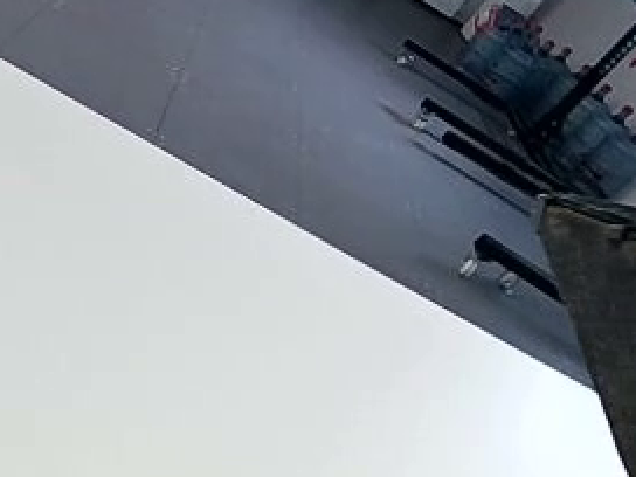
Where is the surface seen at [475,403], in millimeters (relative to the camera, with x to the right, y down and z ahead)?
(96, 103, 492)

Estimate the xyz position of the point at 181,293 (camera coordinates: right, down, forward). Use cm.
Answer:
(-7.4, 3.0, 38.6)

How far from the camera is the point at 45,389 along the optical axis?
28.7 centimetres

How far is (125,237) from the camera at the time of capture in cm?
39.0

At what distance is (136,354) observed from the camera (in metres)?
0.334

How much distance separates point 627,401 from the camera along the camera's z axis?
0.295 feet

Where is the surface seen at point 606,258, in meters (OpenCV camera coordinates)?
(0.033, 0.002, 0.093)

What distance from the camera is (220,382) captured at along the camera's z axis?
1.175 ft

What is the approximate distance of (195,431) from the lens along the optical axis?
1.067 ft

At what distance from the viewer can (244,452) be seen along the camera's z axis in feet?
1.101

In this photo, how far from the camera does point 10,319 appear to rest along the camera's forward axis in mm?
299

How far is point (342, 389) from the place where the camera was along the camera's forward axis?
416 millimetres
